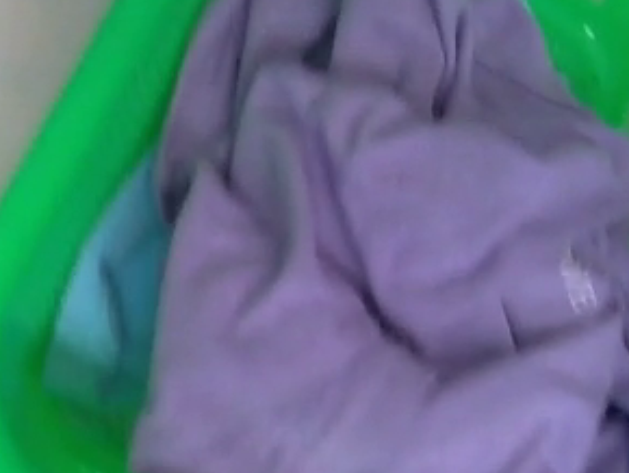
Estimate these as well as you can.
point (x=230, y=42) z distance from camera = 34cm
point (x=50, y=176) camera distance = 26cm
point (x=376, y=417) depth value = 28cm
